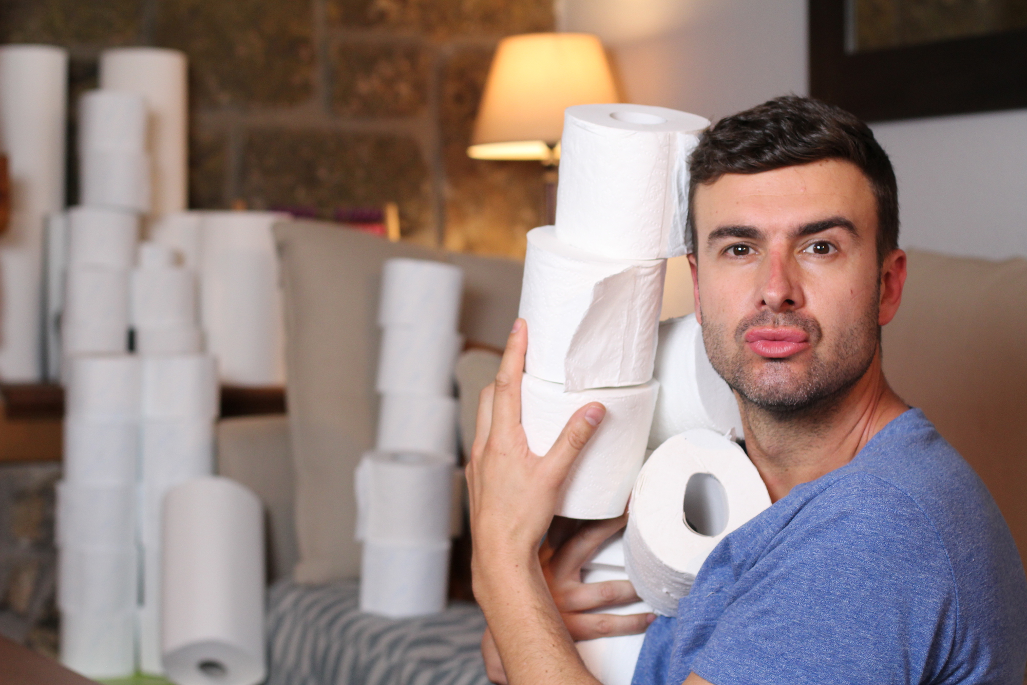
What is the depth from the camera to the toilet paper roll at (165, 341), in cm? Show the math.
Edge pixels: (136, 341), (202, 338)
True size across the line of sight ≈ 14.8 cm
Size in pixels = √((202 − 136)² + (341 − 338)²) = 66 px
Focal length ≈ 960 px
Depth = focal length × true size ÷ size in pixels = 960 × 14.8 ÷ 66 = 215.3 cm
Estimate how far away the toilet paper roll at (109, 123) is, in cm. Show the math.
Edge pixels: (79, 120), (146, 120)
True size across the line of sight ≈ 15.3 cm
Size in pixels = 146 − 79 = 67 px
Depth = focal length × true size ÷ size in pixels = 960 × 15.3 ÷ 67 = 219.2 cm
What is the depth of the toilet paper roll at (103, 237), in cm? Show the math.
Edge pixels: (69, 236), (137, 236)
True size across the line of sight ≈ 15.2 cm
Size in pixels = 137 − 69 = 68 px
Depth = focal length × true size ÷ size in pixels = 960 × 15.2 ÷ 68 = 214.6 cm
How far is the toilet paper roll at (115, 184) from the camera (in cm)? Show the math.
Edge pixels: (80, 180), (150, 180)
True size across the line of sight ≈ 15.9 cm
Size in pixels = 150 − 80 = 70 px
Depth = focal length × true size ÷ size in pixels = 960 × 15.9 ÷ 70 = 218.1 cm
